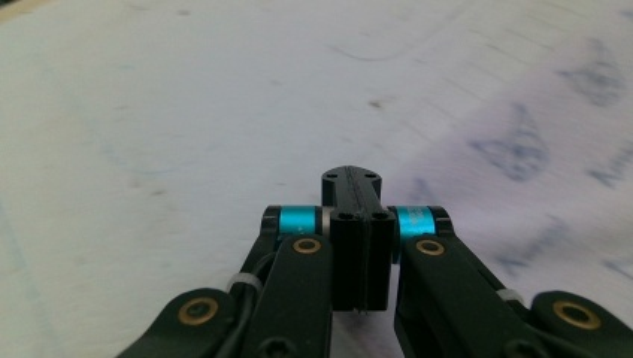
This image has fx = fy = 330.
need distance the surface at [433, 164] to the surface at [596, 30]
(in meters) ~0.140 m
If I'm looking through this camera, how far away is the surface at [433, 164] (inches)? About 5.8 in.
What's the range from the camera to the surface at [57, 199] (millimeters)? It's about 152 mm away.
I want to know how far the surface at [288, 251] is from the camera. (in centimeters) I'd say 7.0 cm.
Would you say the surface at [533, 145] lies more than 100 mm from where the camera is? yes
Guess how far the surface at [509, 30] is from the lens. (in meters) 0.192 m, roughly.
